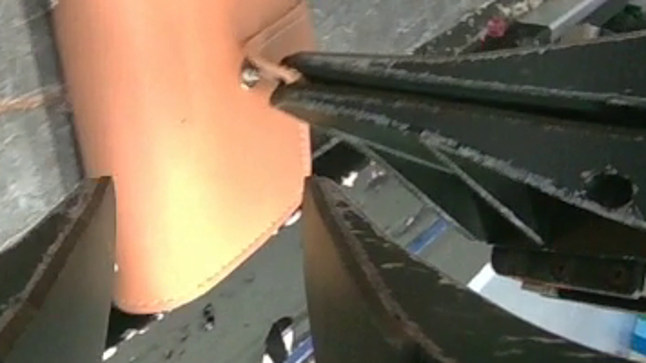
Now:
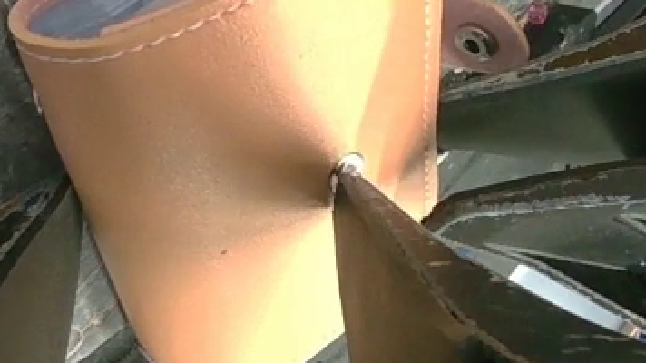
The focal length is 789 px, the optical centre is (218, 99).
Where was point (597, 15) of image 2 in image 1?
[552, 31]
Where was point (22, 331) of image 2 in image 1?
on the gripper
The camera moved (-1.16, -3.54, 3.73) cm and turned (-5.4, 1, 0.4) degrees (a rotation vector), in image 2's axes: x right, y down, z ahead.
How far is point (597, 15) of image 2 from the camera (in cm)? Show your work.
Match in image 1: (552, 31)
Lens distortion: small
With the camera's turn undone = (552, 31) rotated by (5.4, -1, -0.4) degrees = (539, -46)
Shift in y = -46 - 15 = -61 px
Pixels from centre = -46 - 99 = -145 px
Depth = (focal length * move down - pixels from centre * move ahead) / shift = (789 * (-3.54) - (-145) * 3.73) / (-61) = (-2793.06 - (-540.85)) / (-61) = -2252.21 / (-61) = 36.9 cm
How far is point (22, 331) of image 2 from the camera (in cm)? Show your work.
Match in image 1: it moves with the camera, so can't triangulate
Estimated depth: about 9.7 cm
